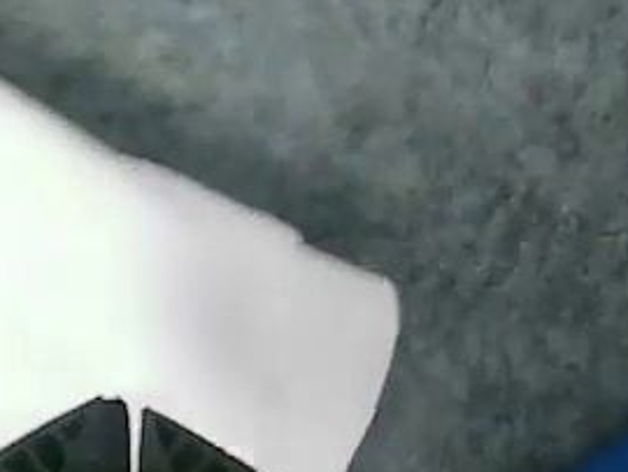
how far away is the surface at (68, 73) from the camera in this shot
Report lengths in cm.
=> 15.8
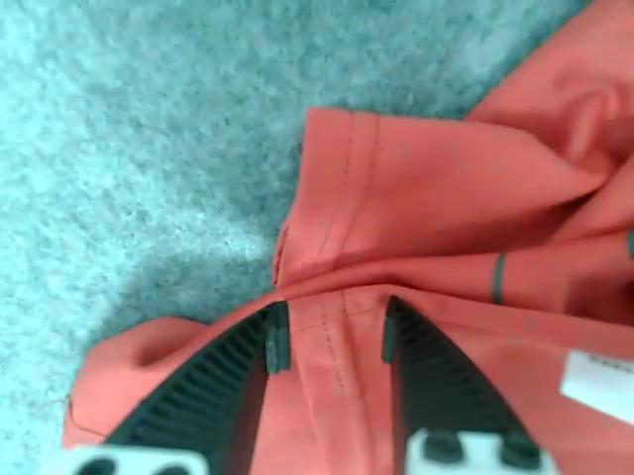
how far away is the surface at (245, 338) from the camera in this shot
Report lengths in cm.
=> 11.2
